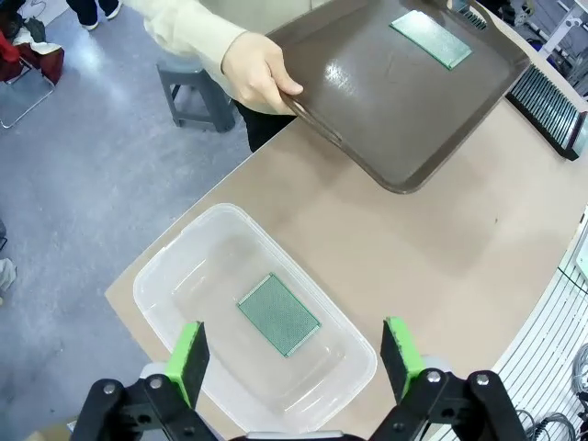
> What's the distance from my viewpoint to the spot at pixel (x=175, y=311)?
20 in
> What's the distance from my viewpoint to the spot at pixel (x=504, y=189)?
23 in
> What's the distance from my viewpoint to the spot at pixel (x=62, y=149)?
60 in
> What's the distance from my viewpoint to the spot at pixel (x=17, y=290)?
52 in
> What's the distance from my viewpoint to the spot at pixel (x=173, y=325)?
19 in
